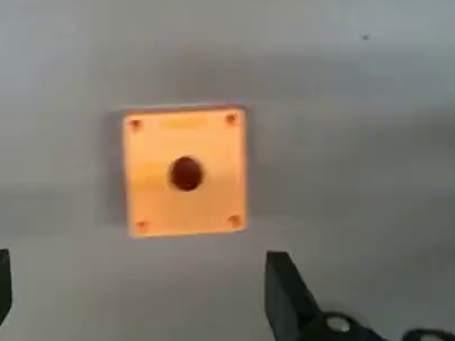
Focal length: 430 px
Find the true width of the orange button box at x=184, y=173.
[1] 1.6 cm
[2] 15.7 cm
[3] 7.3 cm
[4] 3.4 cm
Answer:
3
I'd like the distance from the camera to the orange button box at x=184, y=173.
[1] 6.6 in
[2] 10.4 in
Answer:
2
